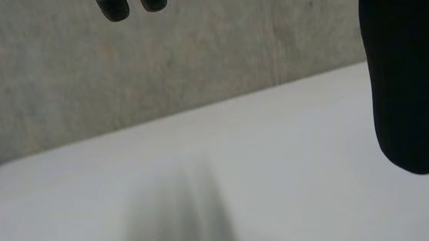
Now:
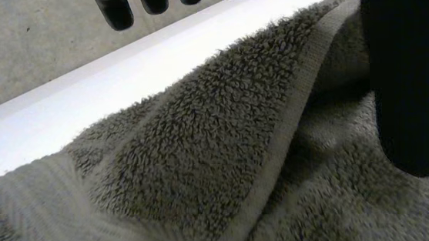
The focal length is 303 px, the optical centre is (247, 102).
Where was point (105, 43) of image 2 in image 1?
[230, 88]
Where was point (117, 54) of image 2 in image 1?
[241, 104]
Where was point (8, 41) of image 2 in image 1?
[149, 72]
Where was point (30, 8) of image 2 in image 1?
[176, 45]
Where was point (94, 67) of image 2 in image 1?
[218, 114]
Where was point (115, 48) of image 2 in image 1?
[237, 95]
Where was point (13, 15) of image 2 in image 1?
[160, 49]
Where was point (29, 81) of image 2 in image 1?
[155, 111]
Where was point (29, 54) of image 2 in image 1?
[162, 86]
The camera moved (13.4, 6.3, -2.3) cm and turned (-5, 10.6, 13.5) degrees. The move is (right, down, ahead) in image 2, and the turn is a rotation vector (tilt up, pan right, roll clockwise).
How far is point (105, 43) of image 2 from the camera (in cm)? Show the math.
In image 1: (230, 88)
Lens distortion: small
With the camera's turn undone = (230, 88) rotated by (5, -10.6, -13.5) degrees = (167, 72)
Shift in x = 167 − 105 = 62 px
Pixels from centre = 167 − 247 = -80 px
Depth = (focal length × move right − pixels from centre × move ahead) ÷ shift = (303 × 13.4 − (-80) × (-2.3)) ÷ 62 = (4060.2 − 184) ÷ 62 = 3876.2 ÷ 62 = 62.5 cm
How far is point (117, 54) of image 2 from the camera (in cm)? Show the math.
In image 1: (241, 104)
Lens distortion: small
With the camera's turn undone = (241, 104) rotated by (5, -10.6, -13.5) degrees = (182, 86)
Shift in x = 182 − 117 = 65 px
Pixels from centre = 182 − 247 = -65 px
Depth = (focal length × move right − pixels from centre × move ahead) ÷ shift = (303 × 13.4 − (-65) × (-2.3)) ÷ 65 = (4060.2 − 149.5) ÷ 65 = 3910.7 ÷ 65 = 60.2 cm
